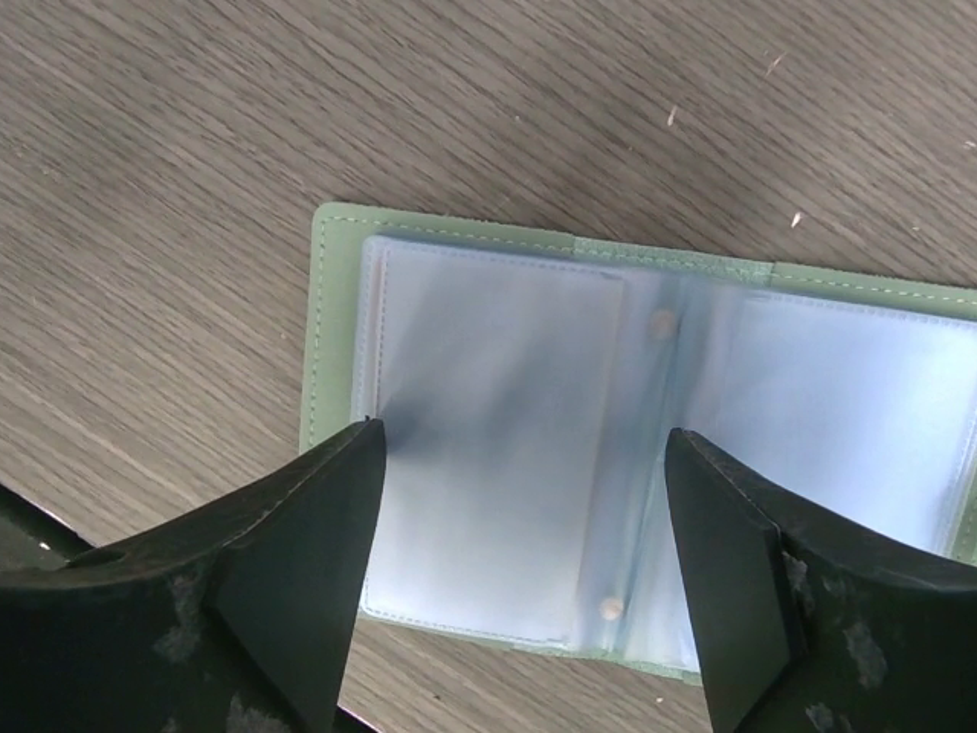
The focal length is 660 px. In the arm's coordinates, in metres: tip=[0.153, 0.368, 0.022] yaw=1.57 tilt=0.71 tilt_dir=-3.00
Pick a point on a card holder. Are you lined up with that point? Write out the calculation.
Card holder: at (677, 382)
Spot straight below the gripper: (522, 436)
Gap right in the image ~ 0.035 m
Gap up in the image ~ 0.014 m
Image right, in the arm's axes = (cos(yaw), sin(yaw)) = (cos(1.57), sin(1.57)) = (0.001, 1.000)
Image up, in the arm's axes = (-sin(yaw), cos(yaw)) = (-1.000, 0.001)
Move = gap right * image right + gap up * image up = 0.035 * (0.001, 1.000) + 0.014 * (-1.000, 0.001) = (-0.014, 0.035) m
Target = tip + move = (0.153, 0.368) + (-0.014, 0.035) = (0.139, 0.403) m
Distance to move = sqrt((-0.014)**2 + 0.035**2) = 0.038 m
Lined up (within 0.02 m)? 0.038 >= 0.02, so no
